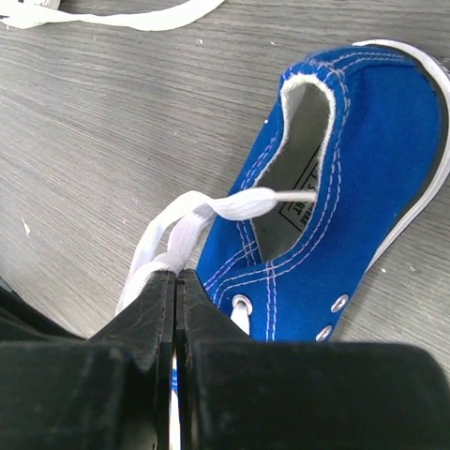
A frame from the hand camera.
Question: Give me the side offset to the blue shoe, measured from the fingertips.
Answer: Right: 5.0 cm.

Question: Can you tell how far the blue shoe is from the camera?
Answer: 10.9 cm.

